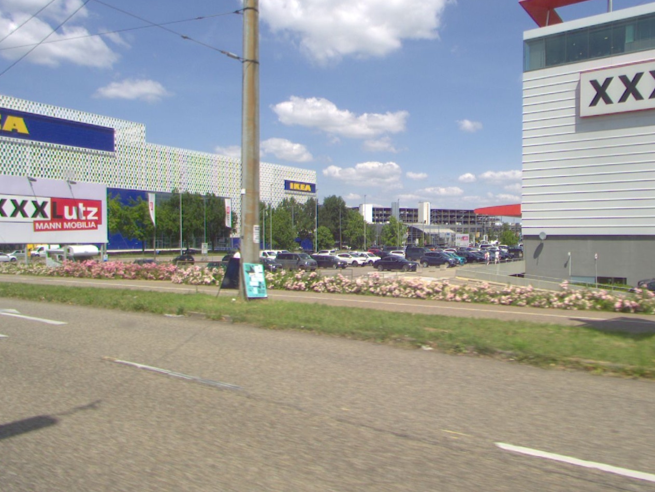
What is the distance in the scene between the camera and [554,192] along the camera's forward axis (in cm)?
5160

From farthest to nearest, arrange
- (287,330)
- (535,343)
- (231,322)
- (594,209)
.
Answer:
(594,209) → (231,322) → (287,330) → (535,343)

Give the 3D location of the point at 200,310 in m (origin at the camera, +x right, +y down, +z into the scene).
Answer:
(-2.87, 1.43, 12.02)

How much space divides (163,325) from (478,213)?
51.1 metres

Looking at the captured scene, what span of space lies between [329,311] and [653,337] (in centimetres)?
618

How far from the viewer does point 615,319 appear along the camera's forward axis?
9.82 metres

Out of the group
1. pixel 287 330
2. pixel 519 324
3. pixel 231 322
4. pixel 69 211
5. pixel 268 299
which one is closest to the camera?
pixel 519 324

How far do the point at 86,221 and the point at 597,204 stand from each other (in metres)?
45.8

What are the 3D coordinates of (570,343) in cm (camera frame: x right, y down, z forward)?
(359, 139, 717)

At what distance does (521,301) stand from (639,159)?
142 ft

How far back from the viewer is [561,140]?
51.1 metres

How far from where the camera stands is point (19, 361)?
7.41 meters

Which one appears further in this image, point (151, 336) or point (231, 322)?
point (231, 322)

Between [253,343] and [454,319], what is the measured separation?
3924mm

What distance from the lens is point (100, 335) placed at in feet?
31.1

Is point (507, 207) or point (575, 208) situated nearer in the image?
point (575, 208)

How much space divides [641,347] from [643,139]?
48.6 metres

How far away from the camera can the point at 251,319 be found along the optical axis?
1069cm

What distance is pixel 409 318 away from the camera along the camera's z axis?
10.0 m

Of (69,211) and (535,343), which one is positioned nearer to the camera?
(535,343)

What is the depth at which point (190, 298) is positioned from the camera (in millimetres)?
13774

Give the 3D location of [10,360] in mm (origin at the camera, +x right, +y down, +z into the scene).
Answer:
(-4274, 1491, 7413)

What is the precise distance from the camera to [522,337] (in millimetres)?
7928
